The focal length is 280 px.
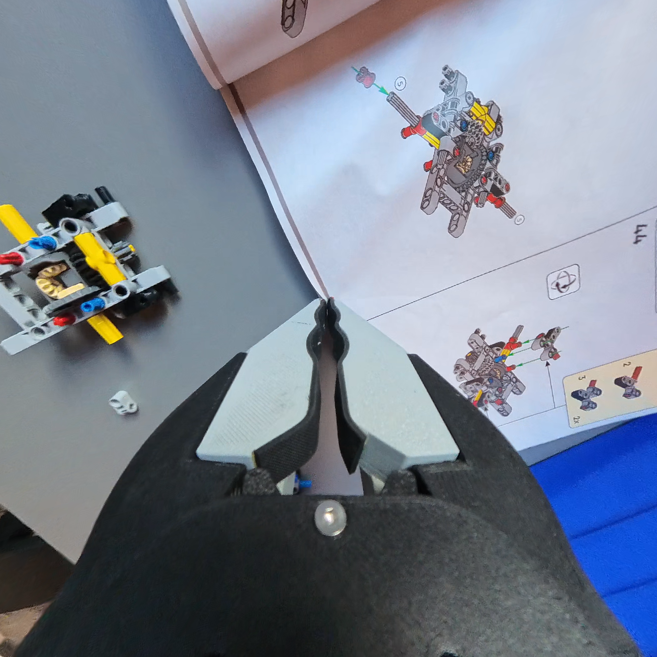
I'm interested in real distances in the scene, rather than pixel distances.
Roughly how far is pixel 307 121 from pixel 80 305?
142 mm

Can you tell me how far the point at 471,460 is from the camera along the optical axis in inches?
2.50

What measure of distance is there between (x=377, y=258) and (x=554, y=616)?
0.429 ft

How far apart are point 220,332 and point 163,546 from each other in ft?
0.419

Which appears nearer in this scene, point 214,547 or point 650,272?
point 214,547

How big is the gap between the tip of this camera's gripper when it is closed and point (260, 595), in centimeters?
12.4

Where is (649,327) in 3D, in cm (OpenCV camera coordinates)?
(18.6, 0.0, 16.0)

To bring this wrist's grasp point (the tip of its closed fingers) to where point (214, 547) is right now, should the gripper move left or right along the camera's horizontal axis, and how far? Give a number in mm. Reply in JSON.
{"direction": "left", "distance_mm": 19}

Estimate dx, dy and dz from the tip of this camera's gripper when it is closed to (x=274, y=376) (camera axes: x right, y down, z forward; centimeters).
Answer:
(-1.6, 2.9, -6.6)

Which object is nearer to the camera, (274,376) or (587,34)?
(274,376)

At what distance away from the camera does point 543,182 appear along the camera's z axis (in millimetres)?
130

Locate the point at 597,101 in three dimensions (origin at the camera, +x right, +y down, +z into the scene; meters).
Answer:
(0.115, -0.097, 0.118)

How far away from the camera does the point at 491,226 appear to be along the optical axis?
138 mm

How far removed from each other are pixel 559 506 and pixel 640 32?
24.2cm

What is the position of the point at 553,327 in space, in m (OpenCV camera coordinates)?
(0.130, 0.000, 0.160)

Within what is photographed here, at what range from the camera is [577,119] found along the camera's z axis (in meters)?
0.120

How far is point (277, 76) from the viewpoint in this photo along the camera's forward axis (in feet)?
0.381

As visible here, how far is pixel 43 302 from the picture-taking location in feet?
0.506

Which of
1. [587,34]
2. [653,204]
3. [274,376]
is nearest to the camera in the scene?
[274,376]

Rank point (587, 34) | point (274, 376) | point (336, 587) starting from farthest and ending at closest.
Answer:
point (587, 34)
point (274, 376)
point (336, 587)

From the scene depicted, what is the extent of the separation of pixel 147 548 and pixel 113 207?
144 millimetres

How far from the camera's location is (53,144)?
12.6cm

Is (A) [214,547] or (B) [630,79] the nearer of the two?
(A) [214,547]

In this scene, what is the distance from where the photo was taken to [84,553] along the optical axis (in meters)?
0.049

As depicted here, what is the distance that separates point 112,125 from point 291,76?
0.272 ft

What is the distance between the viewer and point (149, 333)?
163 mm

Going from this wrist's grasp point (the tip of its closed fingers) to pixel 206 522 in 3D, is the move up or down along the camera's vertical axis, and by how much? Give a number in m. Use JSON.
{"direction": "down", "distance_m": 0.048}
